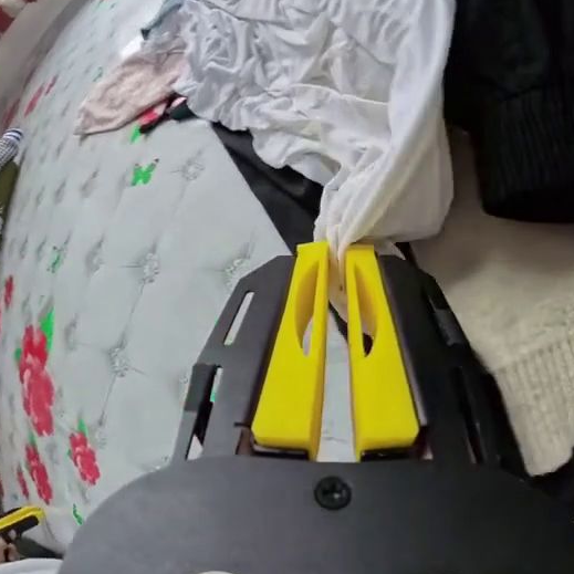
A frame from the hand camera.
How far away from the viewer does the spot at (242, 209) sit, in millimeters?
About 277 millimeters.
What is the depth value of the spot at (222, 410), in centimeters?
That's 6.9 centimeters.
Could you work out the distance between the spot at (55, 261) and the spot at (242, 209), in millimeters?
I'd say 374 millimeters.
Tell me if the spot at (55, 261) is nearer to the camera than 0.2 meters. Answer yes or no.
no
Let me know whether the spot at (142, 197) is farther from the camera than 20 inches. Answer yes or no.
no
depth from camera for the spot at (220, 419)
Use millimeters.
It's about 67 millimeters away.
